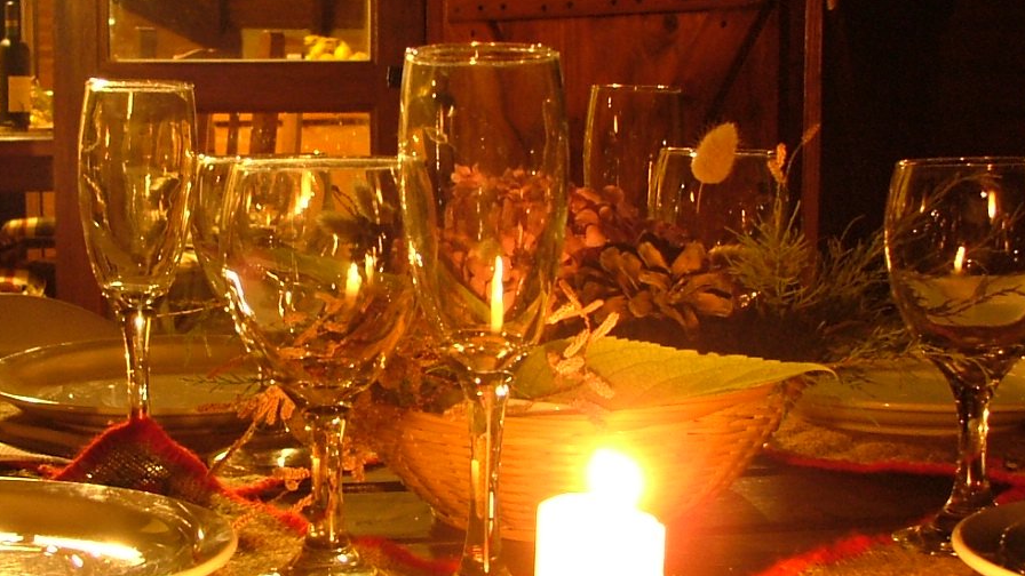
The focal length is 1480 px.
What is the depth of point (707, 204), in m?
1.072
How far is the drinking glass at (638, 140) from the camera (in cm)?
119.5
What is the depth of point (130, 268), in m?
0.938
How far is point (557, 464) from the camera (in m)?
0.772
